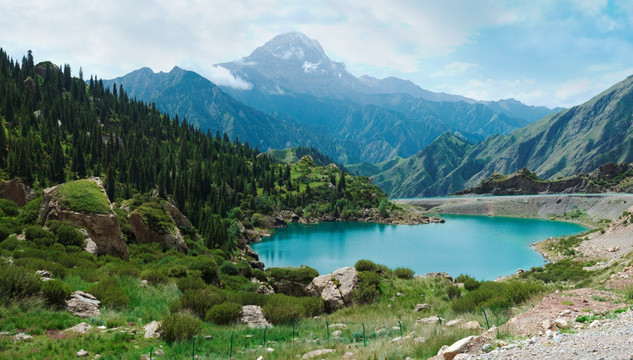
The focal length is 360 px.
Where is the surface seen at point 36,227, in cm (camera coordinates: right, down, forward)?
(-1848, 313, 2372)

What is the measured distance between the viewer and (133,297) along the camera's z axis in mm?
16859

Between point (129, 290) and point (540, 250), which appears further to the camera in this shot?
point (540, 250)

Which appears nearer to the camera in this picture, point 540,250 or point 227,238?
point 227,238

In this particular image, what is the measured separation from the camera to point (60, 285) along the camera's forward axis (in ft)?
45.9

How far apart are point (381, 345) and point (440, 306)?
11092mm

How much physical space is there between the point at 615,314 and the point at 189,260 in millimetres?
26460

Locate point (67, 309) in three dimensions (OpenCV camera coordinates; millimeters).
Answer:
(-9481, 4931, 13688)

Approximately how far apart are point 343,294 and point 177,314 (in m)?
13.2

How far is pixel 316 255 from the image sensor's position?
74.5m

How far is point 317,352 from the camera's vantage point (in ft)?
38.8

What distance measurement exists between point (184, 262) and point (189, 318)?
15832mm

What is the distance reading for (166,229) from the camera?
1389 inches

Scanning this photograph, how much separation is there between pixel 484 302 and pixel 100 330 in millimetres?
16915

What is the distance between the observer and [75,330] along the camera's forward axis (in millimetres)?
11961

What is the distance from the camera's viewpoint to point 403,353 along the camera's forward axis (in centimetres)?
1086

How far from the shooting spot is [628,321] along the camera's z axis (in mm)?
10086

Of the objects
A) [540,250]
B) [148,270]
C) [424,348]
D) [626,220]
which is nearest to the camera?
[424,348]

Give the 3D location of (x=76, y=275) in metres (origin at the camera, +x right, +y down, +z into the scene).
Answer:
(-11.96, 4.76, 17.91)

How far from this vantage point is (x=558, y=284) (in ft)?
106

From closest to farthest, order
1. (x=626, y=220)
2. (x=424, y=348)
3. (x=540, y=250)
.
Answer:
(x=424, y=348), (x=626, y=220), (x=540, y=250)

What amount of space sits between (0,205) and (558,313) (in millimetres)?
38060

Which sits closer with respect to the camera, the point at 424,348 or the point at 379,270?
the point at 424,348
